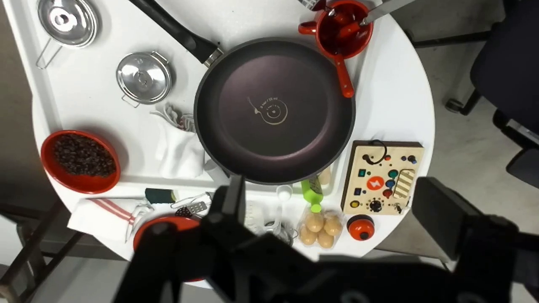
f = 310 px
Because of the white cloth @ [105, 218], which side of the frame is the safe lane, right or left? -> right
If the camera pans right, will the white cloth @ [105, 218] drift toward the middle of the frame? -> no
